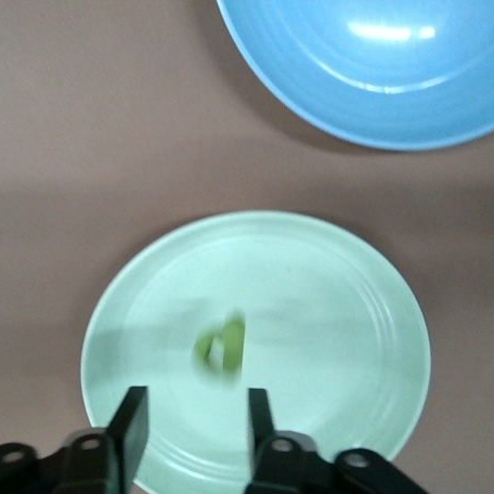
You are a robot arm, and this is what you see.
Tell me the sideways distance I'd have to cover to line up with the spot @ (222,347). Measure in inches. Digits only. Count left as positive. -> -0.4
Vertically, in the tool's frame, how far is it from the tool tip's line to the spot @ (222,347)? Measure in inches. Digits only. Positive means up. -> 0.2
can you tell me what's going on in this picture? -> a black gripper is over a pale green plate with a small blurry green item on it, and part of a blue dish shows at the top right on a brownish surface.
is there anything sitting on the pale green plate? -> yes, there is
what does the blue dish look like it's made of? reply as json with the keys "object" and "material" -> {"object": "blue dish", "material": "plastic"}
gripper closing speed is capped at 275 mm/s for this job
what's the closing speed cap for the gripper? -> the gripper's closing speed is capped at 275 mm/s.
